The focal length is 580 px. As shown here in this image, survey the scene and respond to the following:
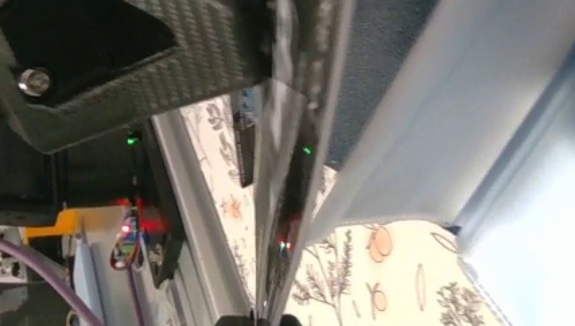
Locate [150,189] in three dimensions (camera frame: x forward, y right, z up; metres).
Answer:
(0.423, -0.102, -0.019)

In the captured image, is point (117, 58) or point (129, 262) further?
point (129, 262)

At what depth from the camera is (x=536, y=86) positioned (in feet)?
0.44

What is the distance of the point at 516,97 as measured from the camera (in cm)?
13.6

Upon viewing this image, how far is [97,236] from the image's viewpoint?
0.71m

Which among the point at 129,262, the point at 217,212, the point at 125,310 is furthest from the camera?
the point at 125,310

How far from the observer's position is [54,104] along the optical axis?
12.3 cm

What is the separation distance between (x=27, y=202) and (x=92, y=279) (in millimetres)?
352

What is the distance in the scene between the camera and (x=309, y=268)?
0.24 m

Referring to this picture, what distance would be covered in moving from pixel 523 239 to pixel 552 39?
0.158 ft

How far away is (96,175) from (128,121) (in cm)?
32.8

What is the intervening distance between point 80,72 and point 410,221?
0.353ft

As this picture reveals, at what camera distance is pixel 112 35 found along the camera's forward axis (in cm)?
13.0

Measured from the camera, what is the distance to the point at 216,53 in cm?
8.9

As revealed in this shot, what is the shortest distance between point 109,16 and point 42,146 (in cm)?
3.4

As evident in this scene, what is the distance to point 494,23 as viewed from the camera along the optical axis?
0.415 ft

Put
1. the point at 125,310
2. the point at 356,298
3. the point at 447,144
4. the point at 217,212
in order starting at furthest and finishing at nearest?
the point at 125,310
the point at 217,212
the point at 356,298
the point at 447,144

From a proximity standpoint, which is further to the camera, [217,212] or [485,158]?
[217,212]

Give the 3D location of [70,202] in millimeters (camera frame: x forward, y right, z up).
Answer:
(421, -161, -29)

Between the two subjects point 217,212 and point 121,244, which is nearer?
point 217,212

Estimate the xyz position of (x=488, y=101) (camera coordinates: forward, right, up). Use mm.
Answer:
(137, 46, 14)

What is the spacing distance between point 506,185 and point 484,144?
0.040 feet

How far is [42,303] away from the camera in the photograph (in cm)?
226.7
